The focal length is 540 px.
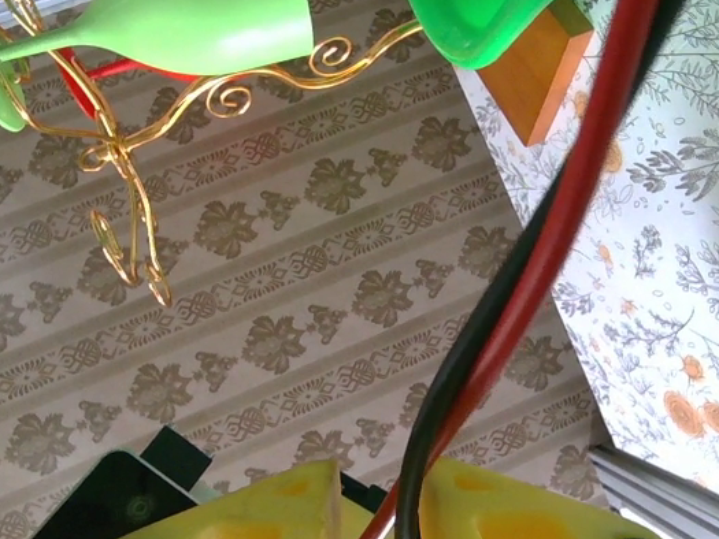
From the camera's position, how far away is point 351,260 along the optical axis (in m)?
0.62

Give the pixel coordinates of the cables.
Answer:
(564, 199)

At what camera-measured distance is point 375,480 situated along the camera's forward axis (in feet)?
1.98

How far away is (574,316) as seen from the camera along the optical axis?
20.48 inches

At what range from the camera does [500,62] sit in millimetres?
424

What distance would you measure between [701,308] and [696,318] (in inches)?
0.50

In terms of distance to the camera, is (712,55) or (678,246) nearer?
(712,55)

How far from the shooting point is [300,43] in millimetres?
292

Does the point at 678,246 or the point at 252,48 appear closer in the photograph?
the point at 252,48

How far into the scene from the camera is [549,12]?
34.1 centimetres

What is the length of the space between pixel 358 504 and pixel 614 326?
34.1 cm

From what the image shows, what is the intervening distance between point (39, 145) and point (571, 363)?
661mm

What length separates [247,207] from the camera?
2.017 ft

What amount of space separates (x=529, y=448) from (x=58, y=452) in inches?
20.86

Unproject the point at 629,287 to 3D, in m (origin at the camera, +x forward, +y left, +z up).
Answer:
(0.409, -0.210, -0.014)

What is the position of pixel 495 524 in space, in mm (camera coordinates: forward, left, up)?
(70, -18, -34)

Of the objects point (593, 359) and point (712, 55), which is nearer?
point (712, 55)

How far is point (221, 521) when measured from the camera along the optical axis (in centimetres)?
7.0
